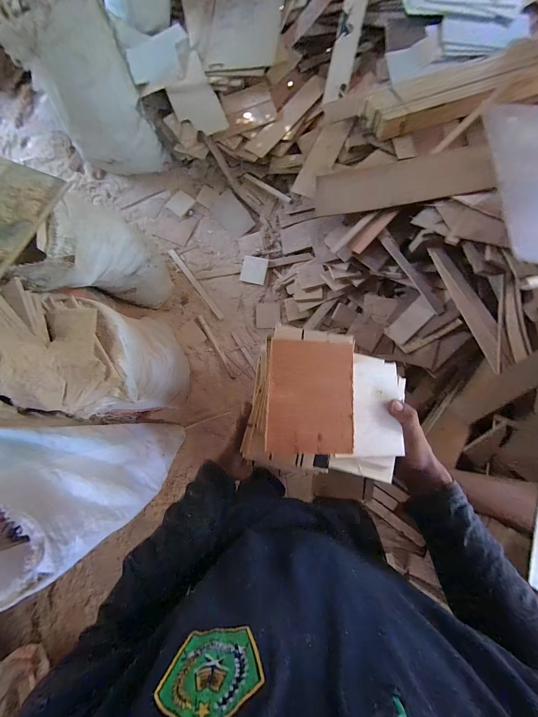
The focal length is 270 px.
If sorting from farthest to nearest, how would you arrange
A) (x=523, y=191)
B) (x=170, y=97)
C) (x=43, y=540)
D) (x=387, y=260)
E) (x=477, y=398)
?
(x=170, y=97), (x=387, y=260), (x=477, y=398), (x=523, y=191), (x=43, y=540)

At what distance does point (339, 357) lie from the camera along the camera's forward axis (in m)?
0.29

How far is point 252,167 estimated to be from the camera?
139.7 centimetres

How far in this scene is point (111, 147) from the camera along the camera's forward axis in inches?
53.14

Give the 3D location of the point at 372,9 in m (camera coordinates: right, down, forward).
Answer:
(0.508, -1.714, 1.327)

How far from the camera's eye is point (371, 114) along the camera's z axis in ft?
3.98

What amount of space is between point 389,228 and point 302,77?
1057 millimetres

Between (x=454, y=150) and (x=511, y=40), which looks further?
(x=511, y=40)

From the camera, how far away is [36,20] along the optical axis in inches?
36.46

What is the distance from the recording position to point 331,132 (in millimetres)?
1320

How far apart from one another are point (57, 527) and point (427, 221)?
4.781ft

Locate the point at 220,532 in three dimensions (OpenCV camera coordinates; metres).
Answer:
(-0.067, 0.240, 0.371)

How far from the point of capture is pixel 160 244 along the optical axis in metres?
1.47

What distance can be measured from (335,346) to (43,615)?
153.5 centimetres

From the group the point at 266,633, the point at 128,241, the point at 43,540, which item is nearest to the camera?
the point at 266,633

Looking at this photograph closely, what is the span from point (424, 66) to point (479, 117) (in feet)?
1.60

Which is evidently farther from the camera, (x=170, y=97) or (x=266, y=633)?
(x=170, y=97)

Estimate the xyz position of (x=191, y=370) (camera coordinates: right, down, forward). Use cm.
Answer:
(-36.0, 5.8, 124.6)

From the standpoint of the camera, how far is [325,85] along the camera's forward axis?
1.35m

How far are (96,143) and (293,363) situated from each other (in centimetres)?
171.9

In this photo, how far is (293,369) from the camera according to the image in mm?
286

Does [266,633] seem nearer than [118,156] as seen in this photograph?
Yes

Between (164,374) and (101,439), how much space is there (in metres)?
0.32
